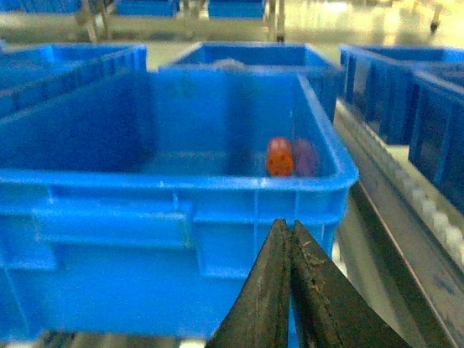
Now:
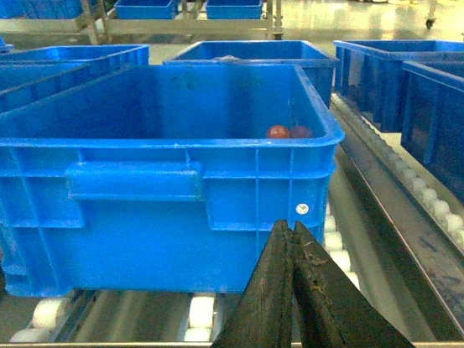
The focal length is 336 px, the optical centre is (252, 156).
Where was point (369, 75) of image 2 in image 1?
[376, 84]
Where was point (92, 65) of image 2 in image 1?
[84, 70]
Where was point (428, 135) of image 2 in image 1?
[439, 152]
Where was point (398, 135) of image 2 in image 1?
[406, 149]
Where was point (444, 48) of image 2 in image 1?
[453, 57]
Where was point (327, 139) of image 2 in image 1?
[339, 180]
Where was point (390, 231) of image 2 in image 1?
[401, 265]
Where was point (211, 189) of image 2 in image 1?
[203, 231]
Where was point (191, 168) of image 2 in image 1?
[179, 210]
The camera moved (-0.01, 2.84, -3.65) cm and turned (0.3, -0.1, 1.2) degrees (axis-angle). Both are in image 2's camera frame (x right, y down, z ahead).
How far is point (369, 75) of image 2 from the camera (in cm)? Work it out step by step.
Match in image 1: (376, 84)
Lens distortion: small
Without the rotation = (376, 84) rotated by (-0.3, 0.1, -1.2) degrees = (375, 83)
Shift in y = 83 - 75 = 8 px, too small to triangulate
Depth by eye: about 80.1 cm
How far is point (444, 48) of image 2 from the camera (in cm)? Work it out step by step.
Match in image 1: (453, 57)
Lens distortion: small
Without the rotation = (453, 57) rotated by (-0.3, 0.1, -1.2) degrees = (451, 55)
Shift in x = 451 - 444 = 7 px, too small to triangulate
Depth by eye: about 99.9 cm
